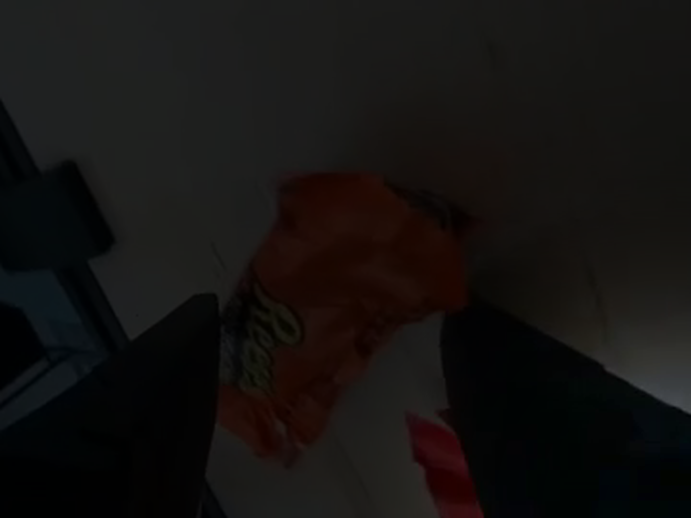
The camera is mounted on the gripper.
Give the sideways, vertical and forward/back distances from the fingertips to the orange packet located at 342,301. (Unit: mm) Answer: 1 millimetre right, 9 millimetres up and 13 millimetres back to reach the orange packet located at 342,301.
